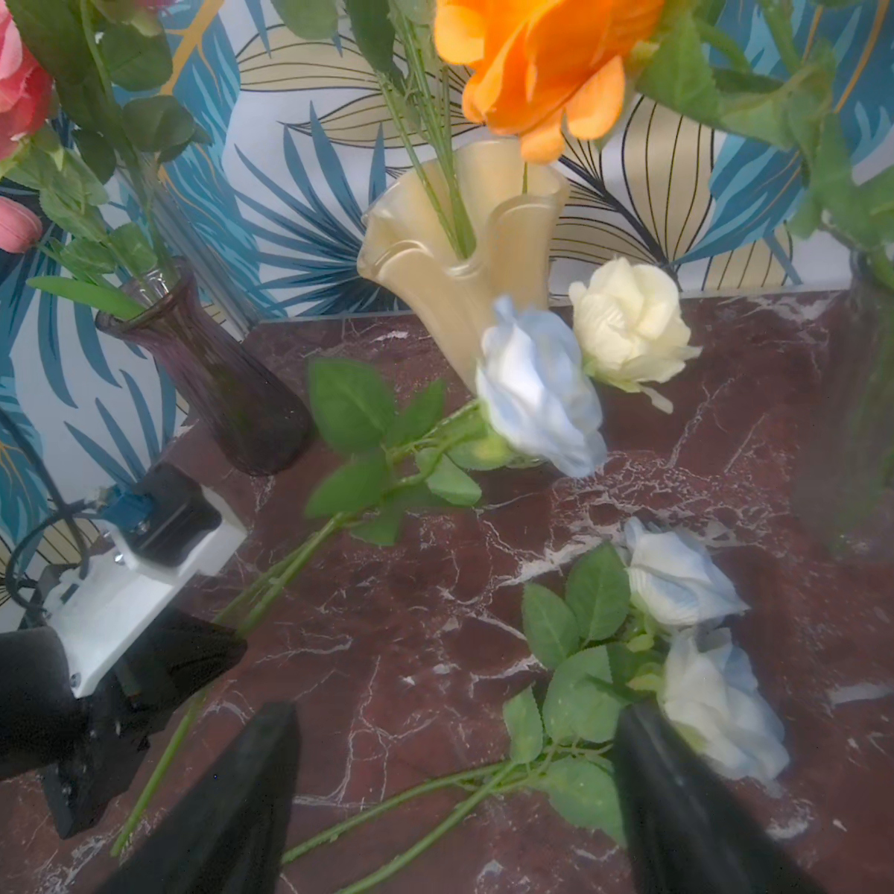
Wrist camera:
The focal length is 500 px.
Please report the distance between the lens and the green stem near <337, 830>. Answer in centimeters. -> About 33.9 cm.
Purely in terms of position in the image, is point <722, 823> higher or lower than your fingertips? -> Lower.
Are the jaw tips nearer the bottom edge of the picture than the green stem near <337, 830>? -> No.
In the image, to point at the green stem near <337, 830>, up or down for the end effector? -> Down.
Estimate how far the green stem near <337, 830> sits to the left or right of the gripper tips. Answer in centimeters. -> Left: 7.8 cm.
